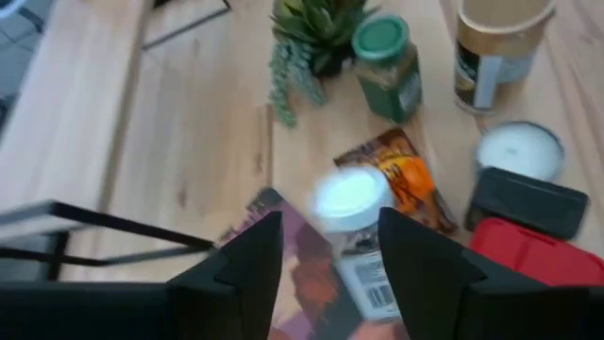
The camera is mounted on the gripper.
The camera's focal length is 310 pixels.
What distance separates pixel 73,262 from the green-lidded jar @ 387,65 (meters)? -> Just about 0.459 m.
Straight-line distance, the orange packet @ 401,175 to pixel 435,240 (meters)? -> Roughly 0.225 m in a straight line.
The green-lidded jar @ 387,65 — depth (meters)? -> It's roughly 0.248 m from the lens.
